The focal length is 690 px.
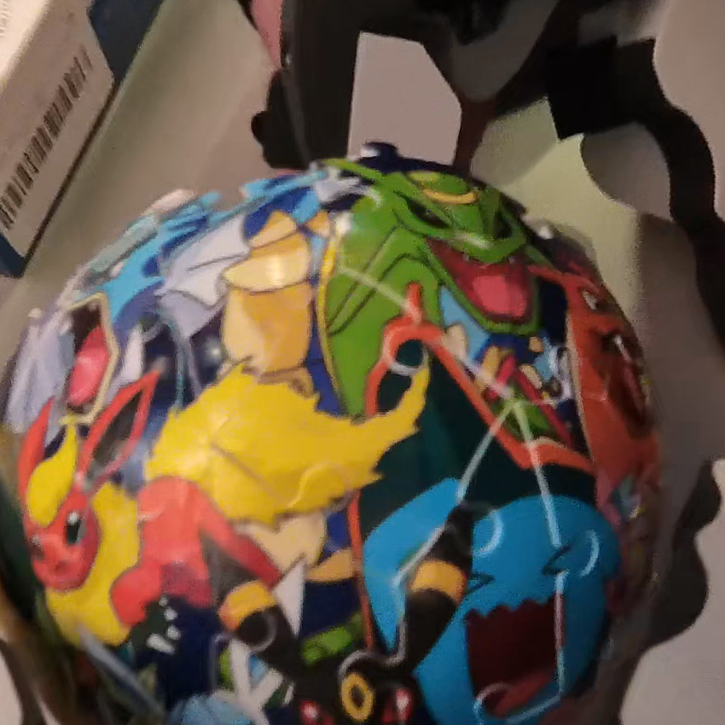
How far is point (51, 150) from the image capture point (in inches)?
9.55

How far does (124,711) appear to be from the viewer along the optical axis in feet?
0.28

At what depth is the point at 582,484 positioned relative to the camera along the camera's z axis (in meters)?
0.09

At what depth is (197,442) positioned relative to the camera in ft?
0.27

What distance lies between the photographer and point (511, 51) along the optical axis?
188 millimetres

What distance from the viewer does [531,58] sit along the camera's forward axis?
200 mm

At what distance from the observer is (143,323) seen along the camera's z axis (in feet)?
0.30

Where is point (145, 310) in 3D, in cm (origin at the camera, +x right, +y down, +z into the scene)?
(-2.9, -0.6, 9.1)

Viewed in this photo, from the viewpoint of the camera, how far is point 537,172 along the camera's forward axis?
0.26 m

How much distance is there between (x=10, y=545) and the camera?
9.2cm
